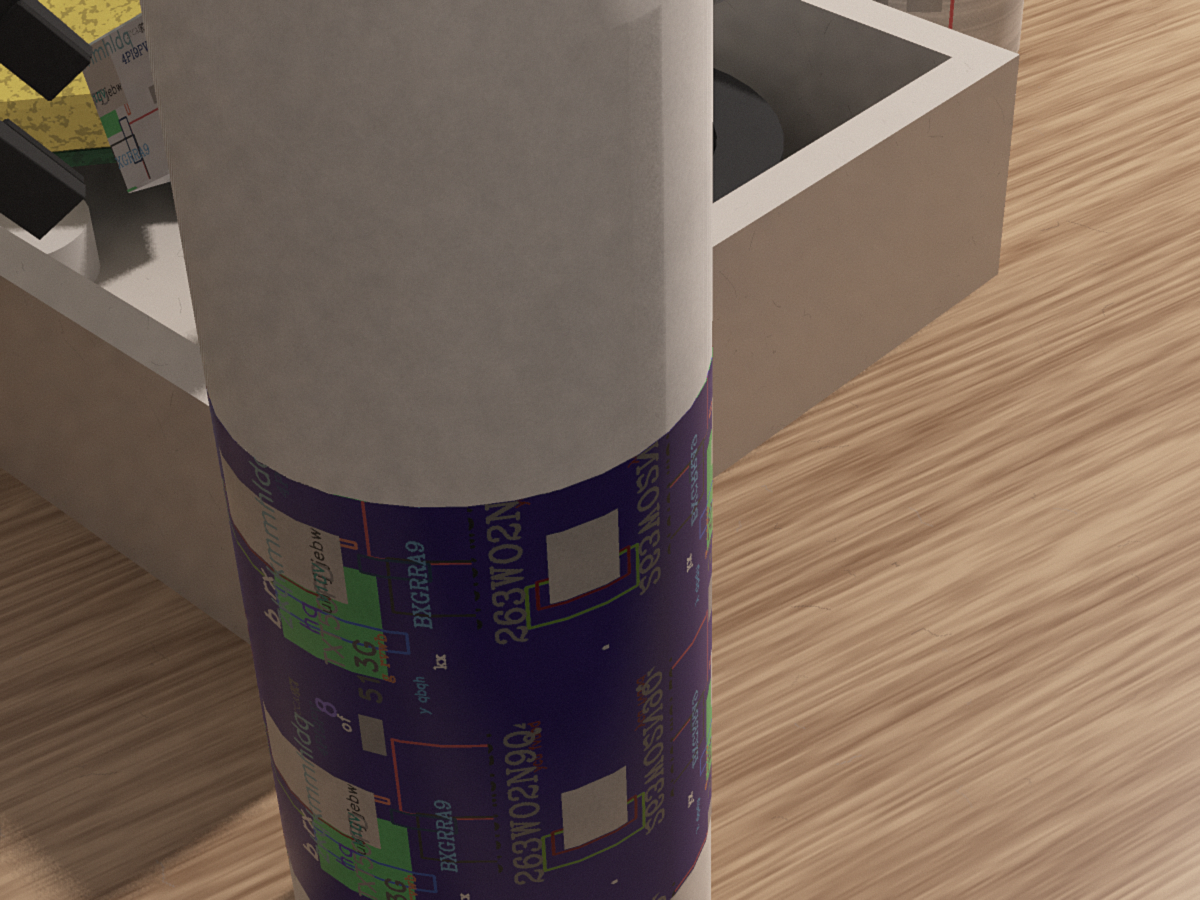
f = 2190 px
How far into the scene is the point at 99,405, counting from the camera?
54.7 centimetres.
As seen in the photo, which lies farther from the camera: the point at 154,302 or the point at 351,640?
The point at 154,302.
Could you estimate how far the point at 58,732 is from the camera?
52.9 centimetres.
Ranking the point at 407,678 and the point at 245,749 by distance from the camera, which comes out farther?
The point at 245,749.
